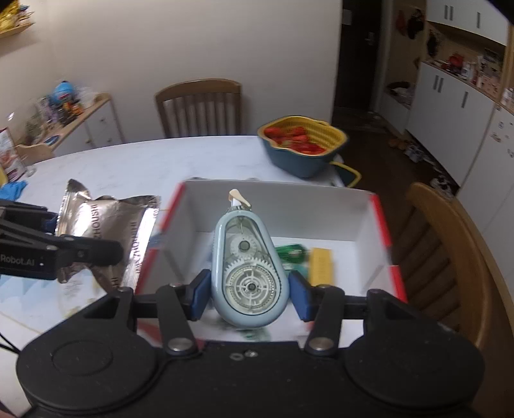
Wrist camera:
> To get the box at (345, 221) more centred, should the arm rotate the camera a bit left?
no
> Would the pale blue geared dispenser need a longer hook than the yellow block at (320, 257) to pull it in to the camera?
no
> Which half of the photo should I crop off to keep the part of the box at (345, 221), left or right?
left
